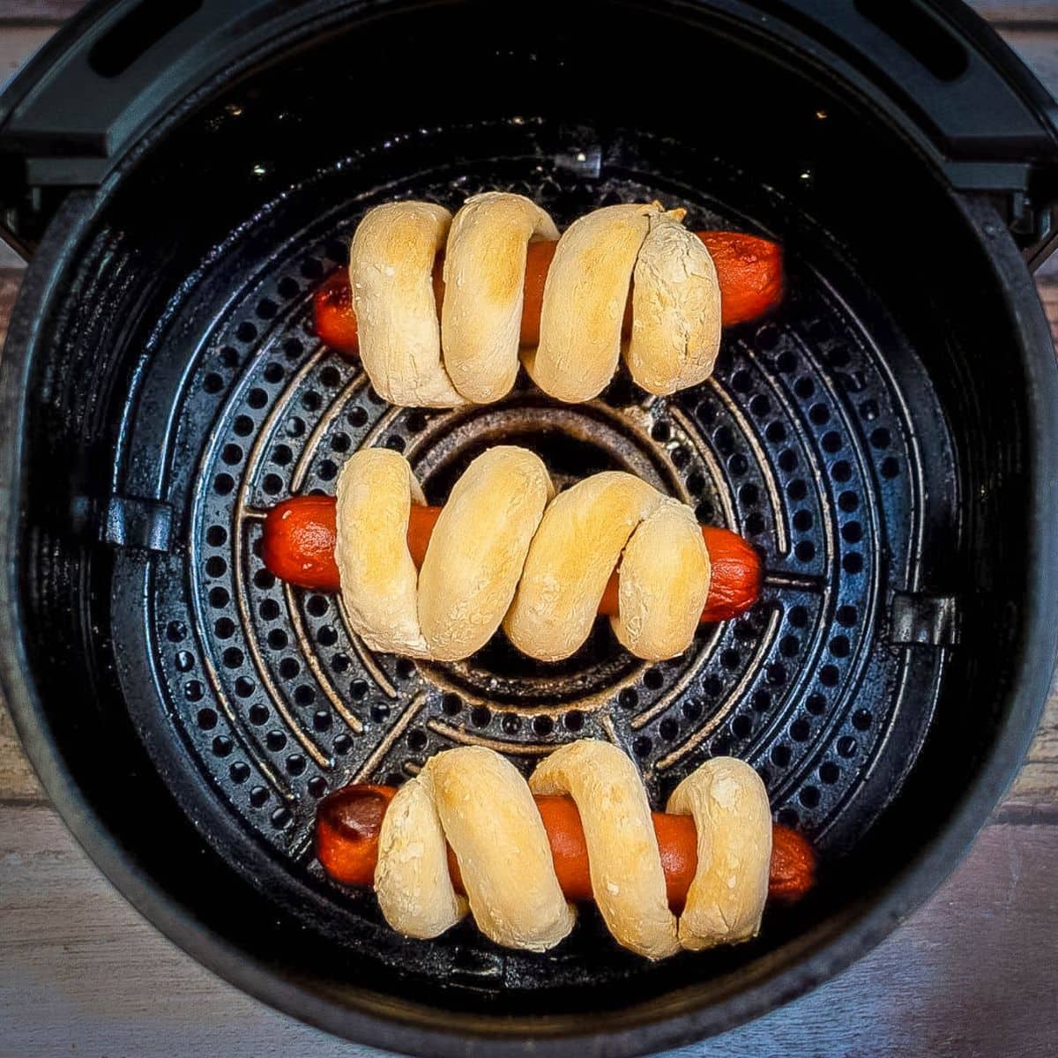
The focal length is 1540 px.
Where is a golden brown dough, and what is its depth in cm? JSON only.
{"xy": [613, 845], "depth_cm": 35.8}
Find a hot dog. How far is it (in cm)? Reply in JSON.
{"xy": [321, 572], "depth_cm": 38.3}
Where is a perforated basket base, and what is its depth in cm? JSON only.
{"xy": [708, 449], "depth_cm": 41.0}
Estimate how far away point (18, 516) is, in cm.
33.8
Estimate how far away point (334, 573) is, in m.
0.382
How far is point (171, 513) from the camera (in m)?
0.401
